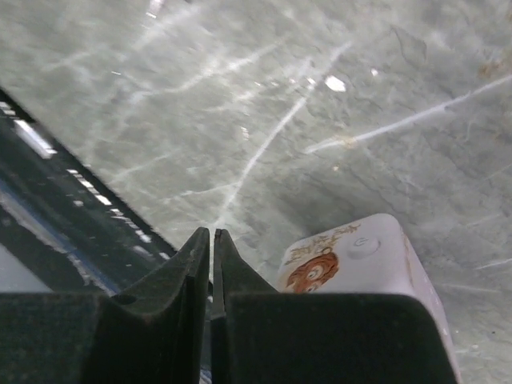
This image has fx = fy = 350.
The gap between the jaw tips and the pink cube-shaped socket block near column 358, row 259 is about 6.1 cm.
